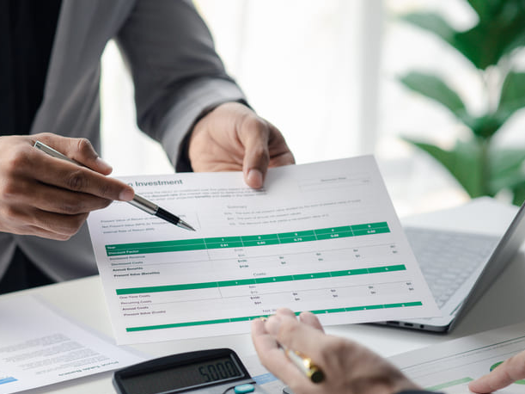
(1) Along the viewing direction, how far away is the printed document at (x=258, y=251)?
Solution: 101cm
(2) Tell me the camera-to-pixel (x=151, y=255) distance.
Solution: 100cm
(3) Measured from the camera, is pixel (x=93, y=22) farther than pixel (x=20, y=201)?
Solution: yes
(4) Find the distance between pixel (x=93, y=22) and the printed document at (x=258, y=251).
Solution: 42cm
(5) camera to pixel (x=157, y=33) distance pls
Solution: 138cm
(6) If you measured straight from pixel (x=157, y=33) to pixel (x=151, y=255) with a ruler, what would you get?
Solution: 46cm
